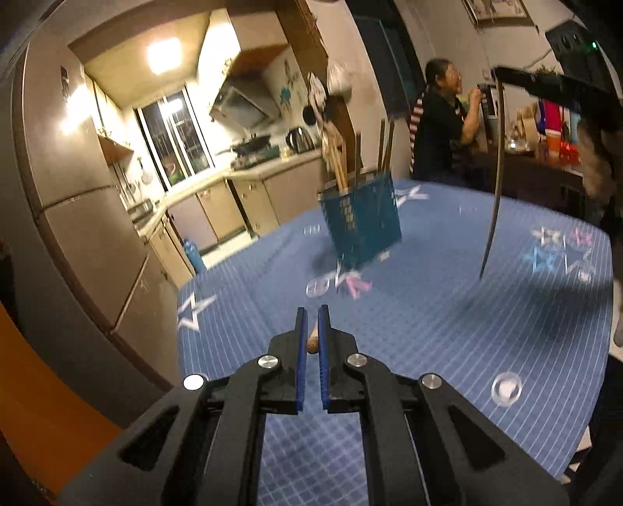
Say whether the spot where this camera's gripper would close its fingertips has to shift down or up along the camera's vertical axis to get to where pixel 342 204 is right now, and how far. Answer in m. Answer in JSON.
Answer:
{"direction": "up", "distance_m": 0.115}

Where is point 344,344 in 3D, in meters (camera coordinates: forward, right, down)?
(0.092, 0.013, 0.035)

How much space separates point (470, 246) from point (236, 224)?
2.821 m

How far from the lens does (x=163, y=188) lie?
2.679m

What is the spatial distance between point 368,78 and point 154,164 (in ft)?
9.230

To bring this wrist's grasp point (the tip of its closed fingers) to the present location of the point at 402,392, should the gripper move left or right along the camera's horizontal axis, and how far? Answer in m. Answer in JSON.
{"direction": "right", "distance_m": 0.030}

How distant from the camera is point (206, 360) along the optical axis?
13.03 inches

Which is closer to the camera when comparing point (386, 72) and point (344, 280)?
point (344, 280)

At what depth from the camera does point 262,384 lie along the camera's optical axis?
2.77 inches

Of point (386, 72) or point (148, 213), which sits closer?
point (386, 72)

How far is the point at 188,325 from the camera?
0.423m

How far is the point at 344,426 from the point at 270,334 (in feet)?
0.607

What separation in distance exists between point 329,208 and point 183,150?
129.15 inches

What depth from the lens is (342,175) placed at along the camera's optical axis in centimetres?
40.6

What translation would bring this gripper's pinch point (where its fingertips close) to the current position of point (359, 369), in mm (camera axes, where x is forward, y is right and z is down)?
(-56, 16, 4)

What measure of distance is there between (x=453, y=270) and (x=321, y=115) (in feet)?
4.379

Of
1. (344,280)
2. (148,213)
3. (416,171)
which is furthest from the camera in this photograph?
(148,213)

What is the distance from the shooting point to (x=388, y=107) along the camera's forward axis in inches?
57.23

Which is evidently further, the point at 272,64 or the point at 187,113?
the point at 187,113

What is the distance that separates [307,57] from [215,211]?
2041 millimetres

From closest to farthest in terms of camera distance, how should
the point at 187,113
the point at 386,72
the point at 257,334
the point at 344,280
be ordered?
the point at 257,334 → the point at 344,280 → the point at 386,72 → the point at 187,113

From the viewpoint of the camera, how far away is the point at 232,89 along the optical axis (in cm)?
163.4

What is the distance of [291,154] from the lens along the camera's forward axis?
5.674ft

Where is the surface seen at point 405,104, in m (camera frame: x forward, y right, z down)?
(1.571, 0.755, -1.254)

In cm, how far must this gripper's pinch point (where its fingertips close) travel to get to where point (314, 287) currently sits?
28.0

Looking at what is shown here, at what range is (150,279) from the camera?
2.514ft

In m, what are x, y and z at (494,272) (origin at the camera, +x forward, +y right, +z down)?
(0.291, 0.280, 0.023)
